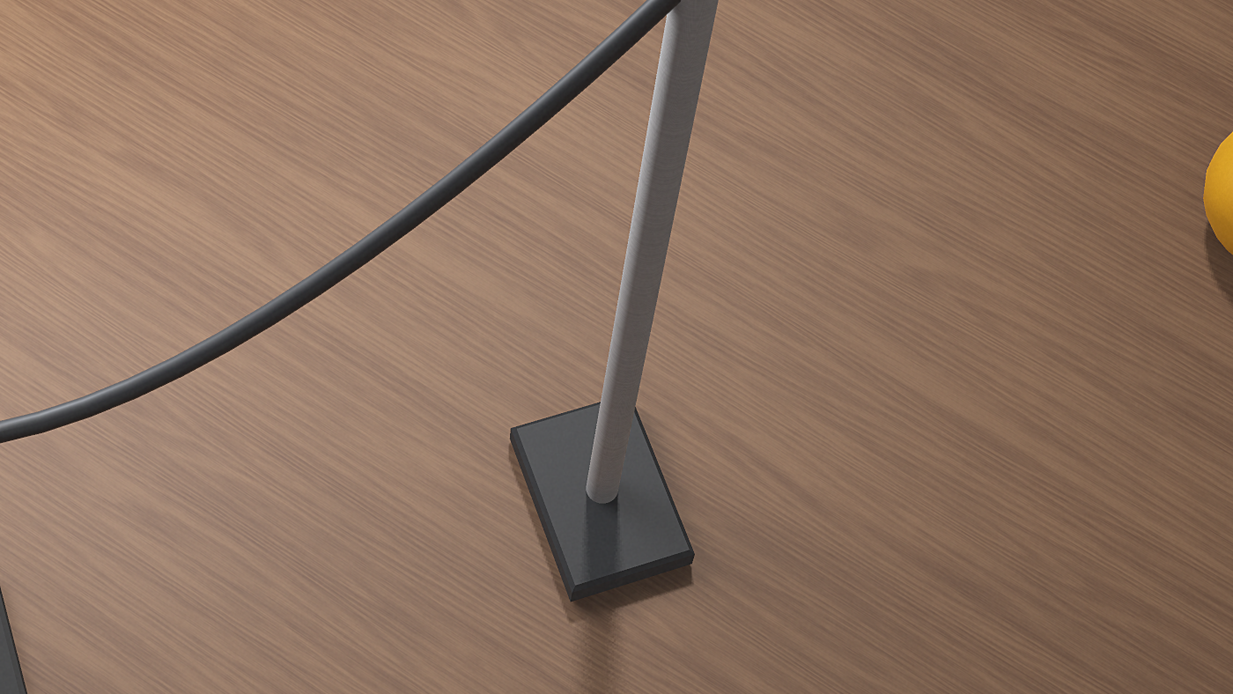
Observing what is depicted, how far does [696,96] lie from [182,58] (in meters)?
0.444

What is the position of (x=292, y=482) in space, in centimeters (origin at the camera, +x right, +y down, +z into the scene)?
(-14.0, 5.8, 94.2)

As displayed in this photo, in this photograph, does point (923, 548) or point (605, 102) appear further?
point (605, 102)

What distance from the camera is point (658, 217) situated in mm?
721

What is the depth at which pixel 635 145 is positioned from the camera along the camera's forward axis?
103.5cm

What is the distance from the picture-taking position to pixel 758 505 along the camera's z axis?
3.132 feet

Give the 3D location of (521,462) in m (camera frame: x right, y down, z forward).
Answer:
(-0.041, 0.050, 0.945)

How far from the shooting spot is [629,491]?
0.936 m

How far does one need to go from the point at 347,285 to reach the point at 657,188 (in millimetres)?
315

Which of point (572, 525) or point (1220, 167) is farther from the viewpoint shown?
point (1220, 167)

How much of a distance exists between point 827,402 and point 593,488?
0.409ft

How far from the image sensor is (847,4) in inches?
42.66

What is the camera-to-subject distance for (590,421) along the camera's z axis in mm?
950

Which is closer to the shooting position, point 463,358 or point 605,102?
point 463,358

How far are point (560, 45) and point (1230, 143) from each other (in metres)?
0.319

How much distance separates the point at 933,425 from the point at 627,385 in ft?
0.668

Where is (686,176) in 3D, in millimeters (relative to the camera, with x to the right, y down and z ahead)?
(33, -80, 1030)

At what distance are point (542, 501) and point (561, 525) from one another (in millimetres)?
13

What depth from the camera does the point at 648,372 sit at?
3.217ft

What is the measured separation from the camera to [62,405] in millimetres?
707

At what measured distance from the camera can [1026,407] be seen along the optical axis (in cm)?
98.8
